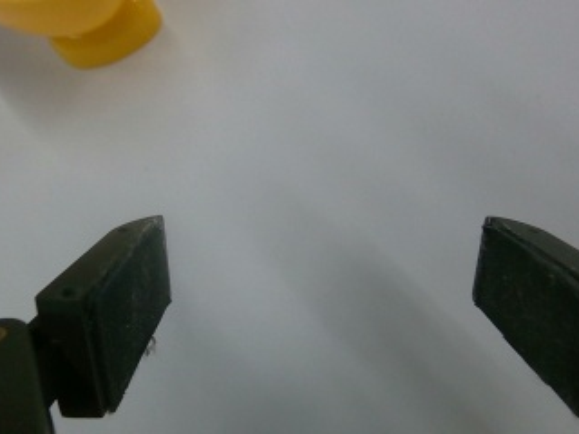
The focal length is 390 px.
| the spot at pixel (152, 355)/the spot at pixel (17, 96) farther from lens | The spot at pixel (17, 96). |
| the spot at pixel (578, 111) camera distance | 15.0 cm. |
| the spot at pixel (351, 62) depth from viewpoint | 16.9 cm. |
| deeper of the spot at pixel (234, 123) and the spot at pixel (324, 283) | The spot at pixel (234, 123). |
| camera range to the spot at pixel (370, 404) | 12.8 cm. |
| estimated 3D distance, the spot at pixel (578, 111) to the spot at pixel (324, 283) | 11.8 cm. |
